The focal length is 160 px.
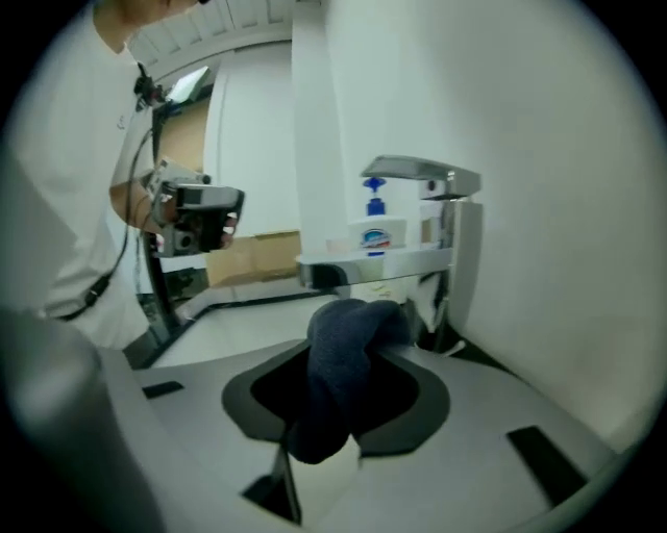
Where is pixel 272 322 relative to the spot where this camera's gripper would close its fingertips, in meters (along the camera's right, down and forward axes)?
(-0.102, 0.051, 0.152)

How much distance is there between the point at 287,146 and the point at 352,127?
1.896 ft

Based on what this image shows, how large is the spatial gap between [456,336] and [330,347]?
137 millimetres

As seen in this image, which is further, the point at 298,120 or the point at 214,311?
the point at 298,120

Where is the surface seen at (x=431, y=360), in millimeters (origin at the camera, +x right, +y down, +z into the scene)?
(50, 50, 65)

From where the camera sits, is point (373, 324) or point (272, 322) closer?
point (373, 324)

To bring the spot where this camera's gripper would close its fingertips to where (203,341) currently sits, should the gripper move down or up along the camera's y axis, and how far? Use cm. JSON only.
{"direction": "down", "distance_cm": 7.6}

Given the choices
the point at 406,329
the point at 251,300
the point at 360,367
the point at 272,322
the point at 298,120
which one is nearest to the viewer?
the point at 360,367

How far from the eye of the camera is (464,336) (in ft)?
0.44

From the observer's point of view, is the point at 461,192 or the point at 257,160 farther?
the point at 257,160

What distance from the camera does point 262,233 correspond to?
0.90m

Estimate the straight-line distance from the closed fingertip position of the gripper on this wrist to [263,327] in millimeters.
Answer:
188

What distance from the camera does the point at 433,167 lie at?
0.288 ft

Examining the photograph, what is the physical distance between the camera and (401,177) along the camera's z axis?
11.2 centimetres

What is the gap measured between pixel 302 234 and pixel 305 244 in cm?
4.1

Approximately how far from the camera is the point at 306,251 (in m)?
0.65

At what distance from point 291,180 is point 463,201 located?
0.97 meters

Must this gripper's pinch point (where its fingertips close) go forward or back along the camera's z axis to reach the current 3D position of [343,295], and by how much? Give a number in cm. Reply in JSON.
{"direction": "forward", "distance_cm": 21.3}

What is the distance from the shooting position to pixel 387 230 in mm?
212

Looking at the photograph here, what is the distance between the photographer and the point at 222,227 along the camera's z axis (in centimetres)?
19.8

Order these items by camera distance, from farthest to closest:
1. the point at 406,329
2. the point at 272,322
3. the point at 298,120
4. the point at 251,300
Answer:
the point at 298,120, the point at 251,300, the point at 272,322, the point at 406,329

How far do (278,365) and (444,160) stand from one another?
28.1 centimetres

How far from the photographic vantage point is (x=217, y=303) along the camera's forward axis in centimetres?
32.8

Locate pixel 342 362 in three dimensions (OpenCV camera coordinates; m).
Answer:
(0.004, 0.054, 0.078)

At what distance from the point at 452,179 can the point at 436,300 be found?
0.325 feet

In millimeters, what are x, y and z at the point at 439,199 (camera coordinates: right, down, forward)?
(82, -50, 105)

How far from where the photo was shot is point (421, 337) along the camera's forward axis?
139 millimetres
